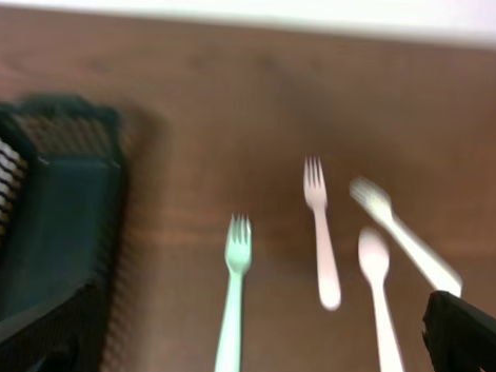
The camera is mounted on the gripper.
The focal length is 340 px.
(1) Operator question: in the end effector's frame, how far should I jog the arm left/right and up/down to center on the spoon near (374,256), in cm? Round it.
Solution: Right by 12 cm, down by 15 cm.
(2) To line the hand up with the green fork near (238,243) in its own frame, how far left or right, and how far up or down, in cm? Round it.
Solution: Left by 3 cm, down by 13 cm.
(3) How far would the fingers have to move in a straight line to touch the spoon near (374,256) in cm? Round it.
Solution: About 30 cm.
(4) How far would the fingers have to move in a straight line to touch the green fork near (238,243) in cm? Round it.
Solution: About 27 cm.
